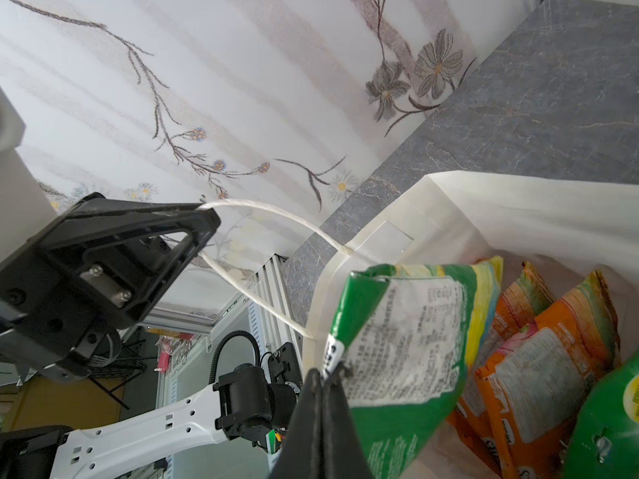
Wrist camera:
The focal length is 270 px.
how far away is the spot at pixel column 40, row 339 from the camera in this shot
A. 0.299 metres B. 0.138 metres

B. 0.138 metres

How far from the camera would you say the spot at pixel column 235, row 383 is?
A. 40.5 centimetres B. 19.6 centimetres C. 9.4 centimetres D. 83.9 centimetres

A. 40.5 centimetres

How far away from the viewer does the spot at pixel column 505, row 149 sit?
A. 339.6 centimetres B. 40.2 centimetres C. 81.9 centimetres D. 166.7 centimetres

B. 40.2 centimetres

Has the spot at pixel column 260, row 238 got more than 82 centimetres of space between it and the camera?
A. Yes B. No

B. No

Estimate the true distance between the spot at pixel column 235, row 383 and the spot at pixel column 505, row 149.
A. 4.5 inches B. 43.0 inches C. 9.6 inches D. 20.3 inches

D. 20.3 inches

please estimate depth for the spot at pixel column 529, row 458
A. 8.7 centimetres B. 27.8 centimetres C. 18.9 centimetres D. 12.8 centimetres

C. 18.9 centimetres

